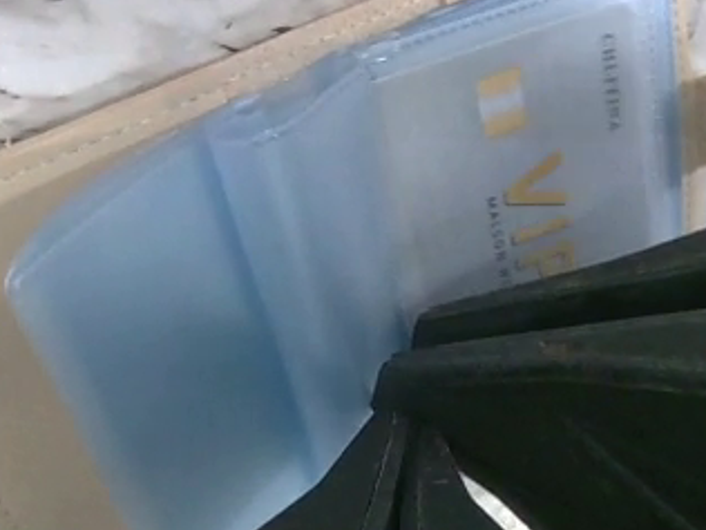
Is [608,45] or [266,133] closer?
[266,133]

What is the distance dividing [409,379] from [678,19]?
0.320 ft

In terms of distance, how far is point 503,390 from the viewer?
0.431ft

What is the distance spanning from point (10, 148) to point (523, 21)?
3.40 inches

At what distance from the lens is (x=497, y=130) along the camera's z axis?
15.8cm

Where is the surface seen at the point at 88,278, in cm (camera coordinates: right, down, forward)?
(-3.7, 0.2, 12.8)

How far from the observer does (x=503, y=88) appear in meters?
0.16

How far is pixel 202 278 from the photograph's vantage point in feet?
0.46

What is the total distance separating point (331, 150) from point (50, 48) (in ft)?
0.14

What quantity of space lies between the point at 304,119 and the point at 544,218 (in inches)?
2.15

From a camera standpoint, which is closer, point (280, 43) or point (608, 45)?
point (280, 43)

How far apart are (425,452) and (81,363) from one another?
0.05 metres

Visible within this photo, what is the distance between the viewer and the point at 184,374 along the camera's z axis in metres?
0.14

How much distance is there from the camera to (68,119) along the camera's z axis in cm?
12.9

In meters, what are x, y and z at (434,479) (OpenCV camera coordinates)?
(0.011, 0.028, 0.111)

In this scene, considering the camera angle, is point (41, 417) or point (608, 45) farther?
point (608, 45)

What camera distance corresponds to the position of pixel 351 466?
0.12 m

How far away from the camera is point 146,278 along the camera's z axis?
0.13 m

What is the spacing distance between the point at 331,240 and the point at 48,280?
1.76 inches

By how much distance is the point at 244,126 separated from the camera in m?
0.14

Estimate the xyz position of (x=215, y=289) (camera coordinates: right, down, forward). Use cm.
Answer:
(-2.1, 0.4, 14.0)
